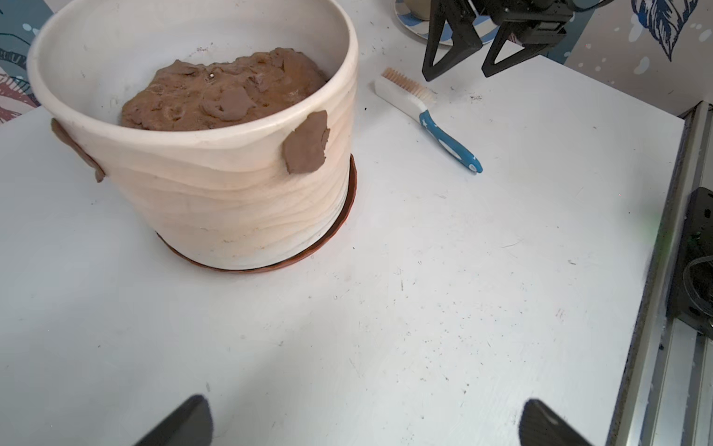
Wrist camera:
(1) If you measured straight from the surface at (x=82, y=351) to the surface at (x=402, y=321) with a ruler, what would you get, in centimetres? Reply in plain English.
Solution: The actual distance between the surface at (x=82, y=351) and the surface at (x=402, y=321) is close to 27.6 cm.
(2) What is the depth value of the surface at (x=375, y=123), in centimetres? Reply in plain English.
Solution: By my estimate, the surface at (x=375, y=123) is 44.0 cm from the camera.
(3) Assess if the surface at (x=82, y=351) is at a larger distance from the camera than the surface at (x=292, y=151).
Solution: yes
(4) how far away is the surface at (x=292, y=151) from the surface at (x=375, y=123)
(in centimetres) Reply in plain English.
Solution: Between the surface at (x=375, y=123) and the surface at (x=292, y=151), the distance is 27.3 cm.
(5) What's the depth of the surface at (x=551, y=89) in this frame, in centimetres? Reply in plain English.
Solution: Measured from the camera, the surface at (x=551, y=89) is 50.2 cm away.
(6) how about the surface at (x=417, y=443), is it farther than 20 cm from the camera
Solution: yes
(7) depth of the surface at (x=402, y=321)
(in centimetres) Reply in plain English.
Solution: From the lens, the surface at (x=402, y=321) is about 29.6 cm away.
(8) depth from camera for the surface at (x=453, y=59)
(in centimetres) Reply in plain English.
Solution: The estimated depth of the surface at (x=453, y=59) from the camera is 29.8 cm.
